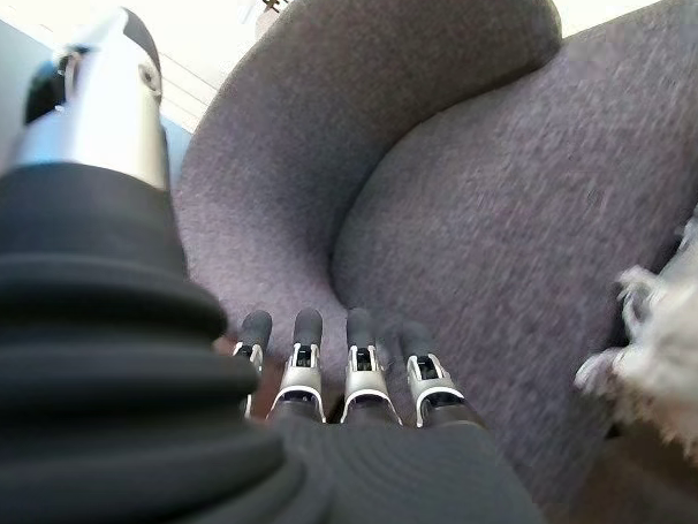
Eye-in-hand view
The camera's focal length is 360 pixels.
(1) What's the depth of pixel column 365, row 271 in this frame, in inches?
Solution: approximately 25.8 inches
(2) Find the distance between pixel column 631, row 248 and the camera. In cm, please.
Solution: approximately 37.7 centimeters
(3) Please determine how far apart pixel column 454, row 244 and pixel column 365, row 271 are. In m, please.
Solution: approximately 0.191 meters
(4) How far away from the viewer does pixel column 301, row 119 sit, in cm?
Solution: approximately 78.3 centimeters
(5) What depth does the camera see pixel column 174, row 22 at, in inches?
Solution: approximately 59.2 inches
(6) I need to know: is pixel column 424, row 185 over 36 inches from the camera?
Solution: no
